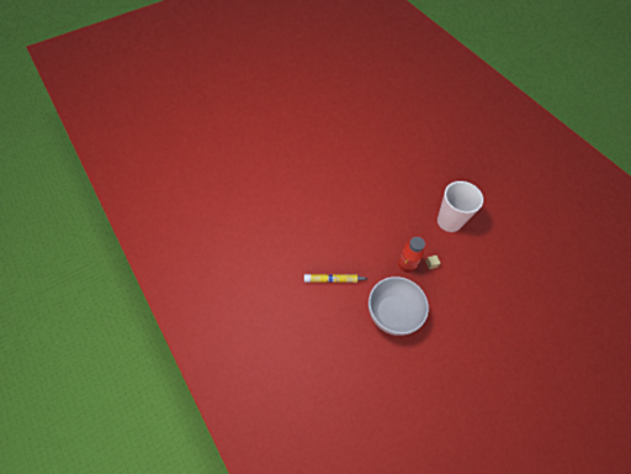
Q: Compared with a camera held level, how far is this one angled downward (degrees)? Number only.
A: 61
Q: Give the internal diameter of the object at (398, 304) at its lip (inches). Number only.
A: 5
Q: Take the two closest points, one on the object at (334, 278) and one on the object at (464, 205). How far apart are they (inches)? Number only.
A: 9
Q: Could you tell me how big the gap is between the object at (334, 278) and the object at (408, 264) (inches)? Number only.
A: 3
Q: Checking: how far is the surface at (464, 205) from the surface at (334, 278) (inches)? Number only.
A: 14
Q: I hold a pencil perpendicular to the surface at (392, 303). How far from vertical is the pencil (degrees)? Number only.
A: 2
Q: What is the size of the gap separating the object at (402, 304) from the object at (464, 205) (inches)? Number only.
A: 7
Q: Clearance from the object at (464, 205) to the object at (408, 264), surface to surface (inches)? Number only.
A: 4
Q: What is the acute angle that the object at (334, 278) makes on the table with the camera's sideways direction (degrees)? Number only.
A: 0
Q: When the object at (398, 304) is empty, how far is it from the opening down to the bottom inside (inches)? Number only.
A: 2
